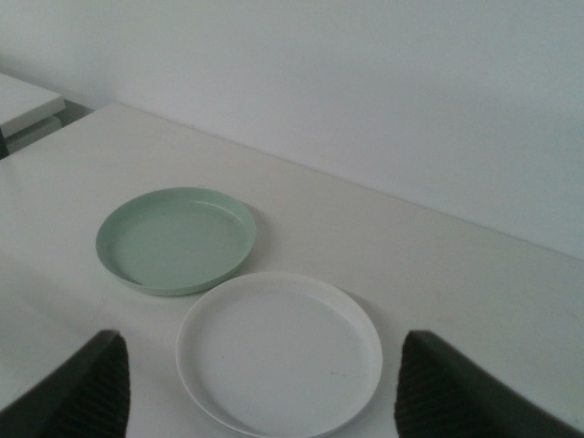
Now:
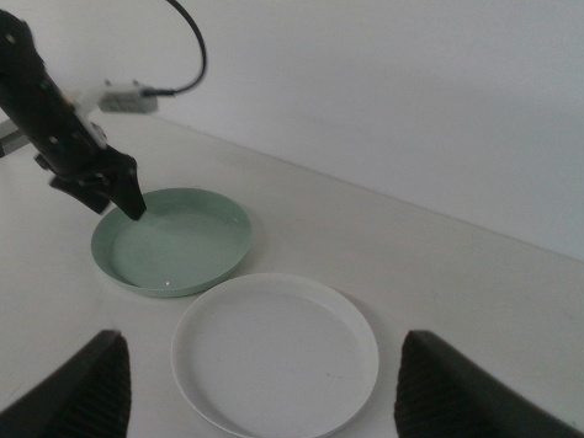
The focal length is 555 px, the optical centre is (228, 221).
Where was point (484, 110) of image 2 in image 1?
[487, 109]
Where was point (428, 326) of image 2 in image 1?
[429, 325]
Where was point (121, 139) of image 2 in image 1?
[124, 139]
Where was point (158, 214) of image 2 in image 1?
[161, 213]
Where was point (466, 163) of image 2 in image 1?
[469, 162]
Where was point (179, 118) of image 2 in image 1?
[182, 118]
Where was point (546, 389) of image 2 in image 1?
[549, 387]
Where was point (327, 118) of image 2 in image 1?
[330, 118]
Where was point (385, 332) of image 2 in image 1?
[387, 331]
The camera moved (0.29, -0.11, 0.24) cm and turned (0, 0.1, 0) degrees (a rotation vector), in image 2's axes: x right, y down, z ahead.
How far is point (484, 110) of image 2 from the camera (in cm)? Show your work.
Match in image 1: (487, 109)
Lens distortion: small
Without the rotation = (487, 109) rotated by (0, -0.1, 0) degrees = (486, 109)
Parallax in x = 486 - 484 = 2 px, too small to triangulate
Depth ≈ 59.0 cm
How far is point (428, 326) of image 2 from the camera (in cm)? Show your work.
Match in image 1: (429, 325)
Lens distortion: small
Without the rotation = (429, 325) rotated by (0, -0.1, 0) degrees = (428, 325)
Parallax in y = 325 - 326 = -1 px, too small to triangulate
Depth ≈ 53.7 cm
